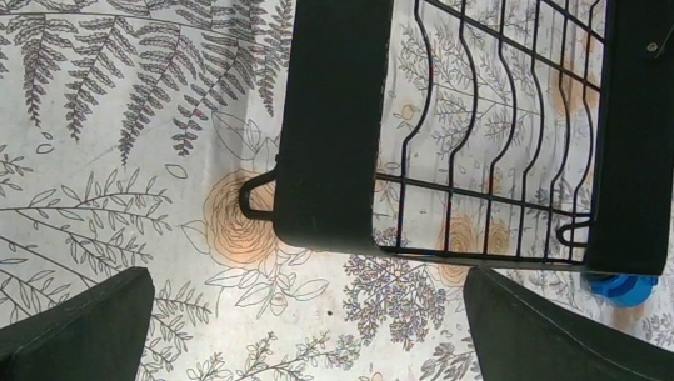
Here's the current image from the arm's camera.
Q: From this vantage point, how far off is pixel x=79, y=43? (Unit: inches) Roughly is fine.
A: Close to 7 inches.
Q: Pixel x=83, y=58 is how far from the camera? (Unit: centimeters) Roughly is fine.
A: Somewhere near 18 centimeters.
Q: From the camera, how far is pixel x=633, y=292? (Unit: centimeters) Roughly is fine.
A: Roughly 41 centimeters.
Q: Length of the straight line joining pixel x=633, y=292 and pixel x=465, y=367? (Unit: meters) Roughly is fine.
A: roughly 0.18 meters
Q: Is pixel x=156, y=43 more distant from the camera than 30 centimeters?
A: nope
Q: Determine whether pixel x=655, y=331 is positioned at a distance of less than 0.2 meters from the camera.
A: nope
